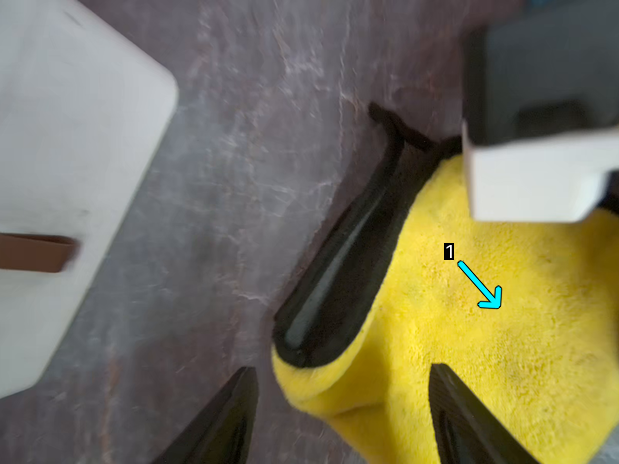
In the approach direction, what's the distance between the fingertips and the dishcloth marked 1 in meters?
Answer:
0.036 metres
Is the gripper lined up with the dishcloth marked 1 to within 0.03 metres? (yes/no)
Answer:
no
